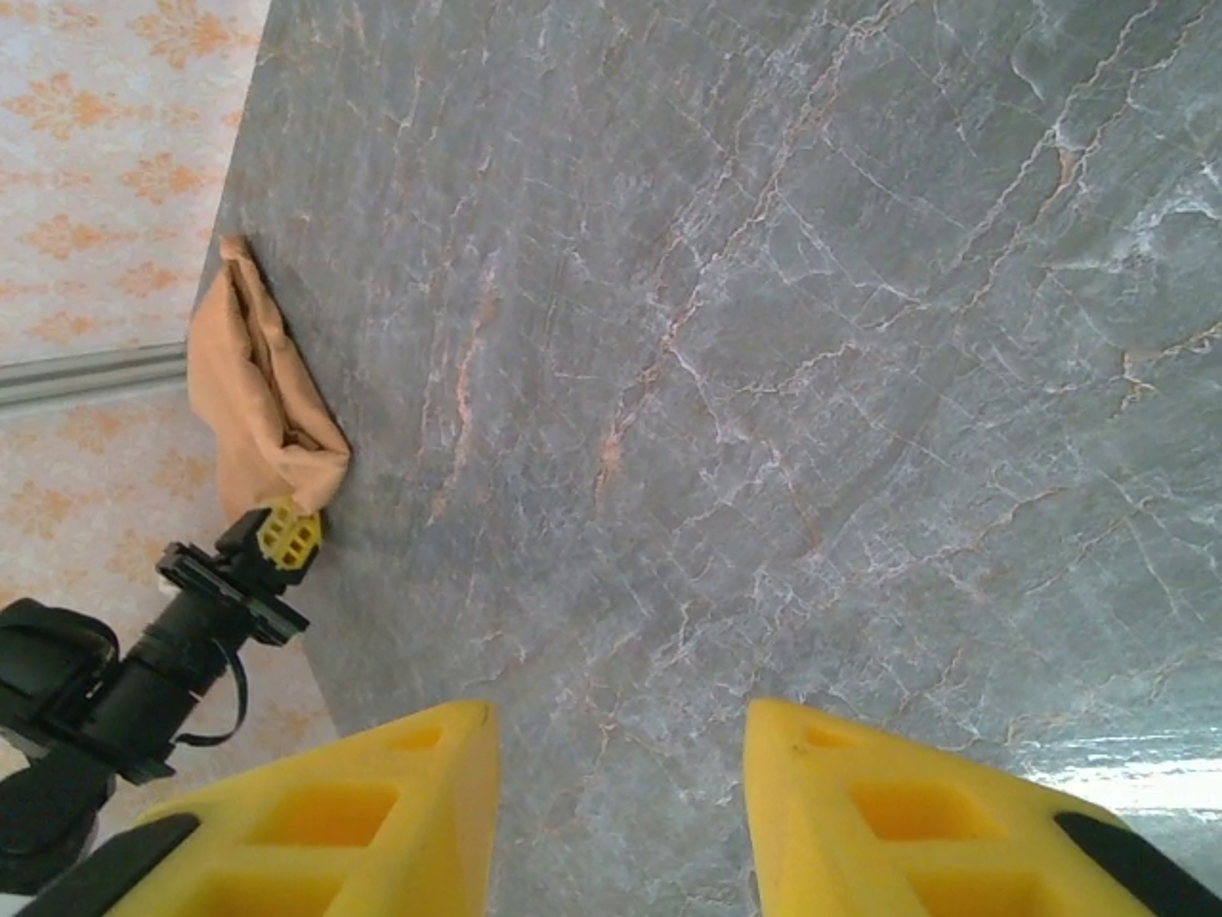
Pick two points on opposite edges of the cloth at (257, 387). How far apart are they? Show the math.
Actual span ≈ 17.3 cm
Endpoints: (222, 267), (290, 495)
Apparent span = √((290 - 222)² + (495 - 267)²) = 238 px
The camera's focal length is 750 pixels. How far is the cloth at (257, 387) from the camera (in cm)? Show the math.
Distance from the camera = focal length · actual span / apparent span = 750 · 17.3 / 238 = 54.5 cm
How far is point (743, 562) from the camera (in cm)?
28.2
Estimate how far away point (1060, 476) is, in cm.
19.4
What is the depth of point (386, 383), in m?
0.453
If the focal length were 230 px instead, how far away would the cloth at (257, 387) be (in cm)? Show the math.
Distance from the camera = focal length · actual span / apparent span = 230 · 17.3 / 238 = 16.7 cm
